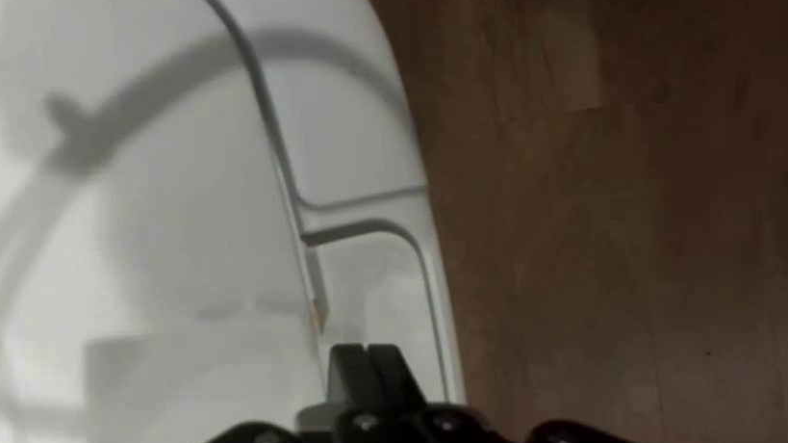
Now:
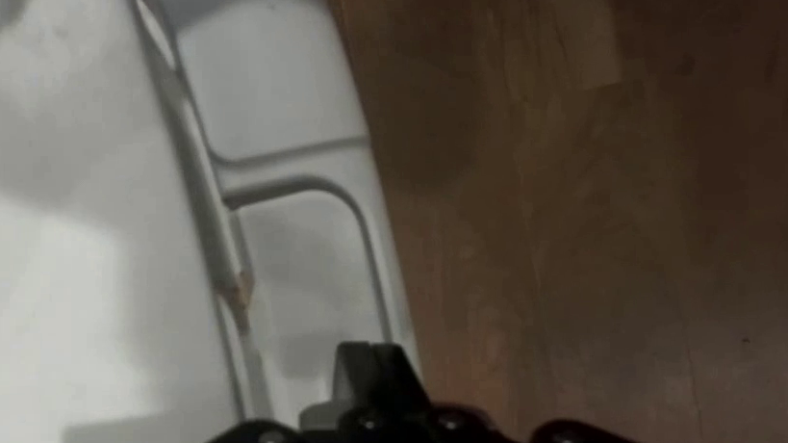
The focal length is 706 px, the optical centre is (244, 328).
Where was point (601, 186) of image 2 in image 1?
[580, 204]
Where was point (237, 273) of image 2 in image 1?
[310, 301]
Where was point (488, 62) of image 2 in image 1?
[478, 82]
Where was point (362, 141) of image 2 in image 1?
[422, 190]
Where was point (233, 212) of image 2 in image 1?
[311, 248]
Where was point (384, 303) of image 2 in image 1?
[438, 332]
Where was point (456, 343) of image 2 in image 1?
hidden
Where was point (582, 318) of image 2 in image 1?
[559, 328]
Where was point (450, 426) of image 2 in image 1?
on the gripper
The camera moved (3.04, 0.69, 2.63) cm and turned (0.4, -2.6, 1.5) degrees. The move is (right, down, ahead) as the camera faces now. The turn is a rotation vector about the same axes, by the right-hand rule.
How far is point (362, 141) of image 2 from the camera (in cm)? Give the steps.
In image 1: (422, 190)
Lens distortion: small
Corrected for the turn = (422, 190) rotated by (-0.4, 2.6, -1.5) degrees = (453, 188)
Parallax in x = 453 - 362 = 91 px
Pixels from centre = 453 - 244 = 209 px
Depth = (focal length * move right - pixels from centre * move ahead) / parallax = (706 * 3.04 - 209 * 2.63) / 91 = (2146.24 - 549.67) / 91 = 1596.57 / 91 = 17.5 cm
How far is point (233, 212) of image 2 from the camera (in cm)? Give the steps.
In image 1: (311, 248)
Lens distortion: small
Corrected for the turn = (311, 248) rotated by (-0.4, 2.6, -1.5) degrees = (341, 250)
Parallax in x = 341 - 233 = 108 px
Pixels from centre = 341 - 244 = 97 px
Depth = (focal length * move right - pixels from centre * move ahead) / parallax = (706 * 3.04 - 97 * 2.63) / 108 = (2146.24 - 255.11) / 108 = 1891.13 / 108 = 17.5 cm
